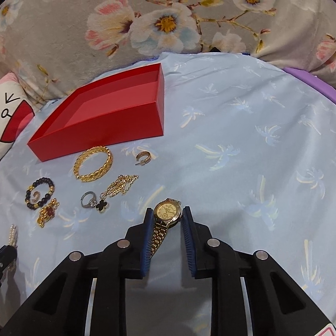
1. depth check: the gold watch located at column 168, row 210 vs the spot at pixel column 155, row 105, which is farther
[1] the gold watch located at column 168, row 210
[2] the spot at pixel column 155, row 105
[2] the spot at pixel column 155, row 105
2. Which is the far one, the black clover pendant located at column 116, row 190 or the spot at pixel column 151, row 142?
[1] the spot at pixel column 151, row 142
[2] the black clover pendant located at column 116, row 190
[1] the spot at pixel column 151, row 142
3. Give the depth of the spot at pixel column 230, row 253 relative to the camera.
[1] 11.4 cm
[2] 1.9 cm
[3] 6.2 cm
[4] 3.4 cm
[3] 6.2 cm
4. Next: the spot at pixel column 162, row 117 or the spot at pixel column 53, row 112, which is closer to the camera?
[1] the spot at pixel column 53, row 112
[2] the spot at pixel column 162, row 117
[2] the spot at pixel column 162, row 117
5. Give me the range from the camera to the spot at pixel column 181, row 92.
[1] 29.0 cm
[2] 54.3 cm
[1] 29.0 cm
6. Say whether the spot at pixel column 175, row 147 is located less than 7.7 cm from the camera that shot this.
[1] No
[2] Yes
[1] No
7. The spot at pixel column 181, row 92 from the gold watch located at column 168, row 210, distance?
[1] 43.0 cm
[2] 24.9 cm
[2] 24.9 cm
